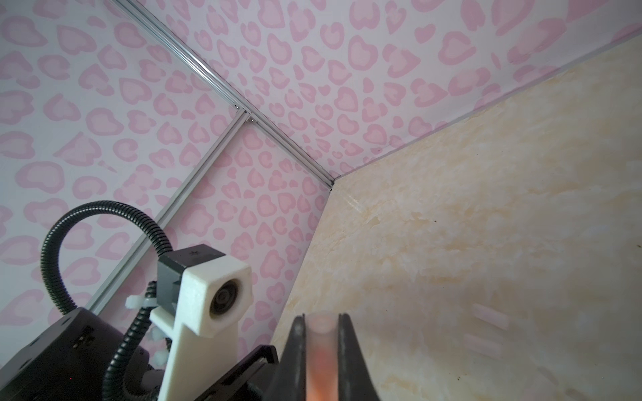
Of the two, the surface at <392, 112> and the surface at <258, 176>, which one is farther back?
The surface at <258, 176>, by depth.

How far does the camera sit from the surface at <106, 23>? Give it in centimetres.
Estimated at 60.3 cm.

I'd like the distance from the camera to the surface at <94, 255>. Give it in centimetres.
Roughly 51.6 cm.

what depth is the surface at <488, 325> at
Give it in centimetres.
The depth is 27.0 cm.

